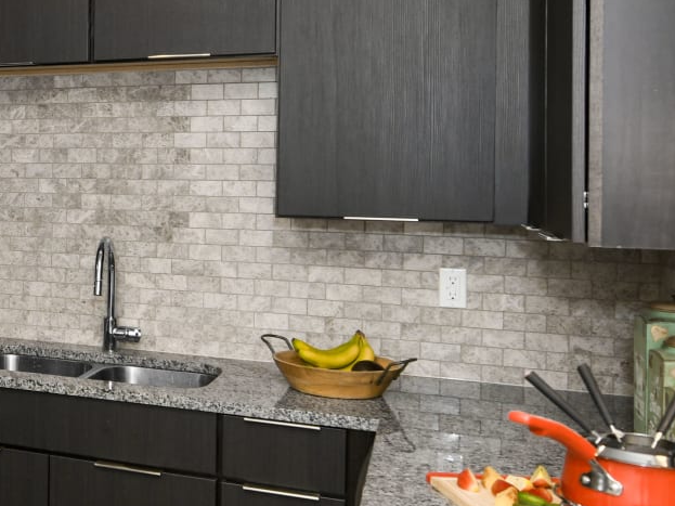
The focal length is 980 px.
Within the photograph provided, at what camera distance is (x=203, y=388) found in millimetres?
2746

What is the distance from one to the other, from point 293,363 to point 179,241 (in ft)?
2.11

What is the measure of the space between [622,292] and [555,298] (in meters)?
0.17

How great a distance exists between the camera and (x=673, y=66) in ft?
6.07

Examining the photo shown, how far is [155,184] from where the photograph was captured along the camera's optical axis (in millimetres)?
3188

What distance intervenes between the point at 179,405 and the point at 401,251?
0.84m

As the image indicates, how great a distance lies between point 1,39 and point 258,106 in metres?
0.84

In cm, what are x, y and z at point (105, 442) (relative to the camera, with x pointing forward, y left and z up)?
(270, 64, -53)

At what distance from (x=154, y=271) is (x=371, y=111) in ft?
3.04

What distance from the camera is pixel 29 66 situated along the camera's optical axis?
9.72 ft

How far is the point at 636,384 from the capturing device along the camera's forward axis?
8.55 feet

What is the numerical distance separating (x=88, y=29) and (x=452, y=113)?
1.07m

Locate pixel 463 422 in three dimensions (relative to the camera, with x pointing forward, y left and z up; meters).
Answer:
(2.65, -0.28, -0.41)

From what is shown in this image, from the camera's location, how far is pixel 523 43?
105 inches

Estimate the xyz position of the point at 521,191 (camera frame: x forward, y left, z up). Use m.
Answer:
(2.72, -0.43, 0.17)

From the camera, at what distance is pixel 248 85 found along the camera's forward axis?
10.2ft

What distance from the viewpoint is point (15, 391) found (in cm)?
272

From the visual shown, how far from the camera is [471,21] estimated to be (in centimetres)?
268
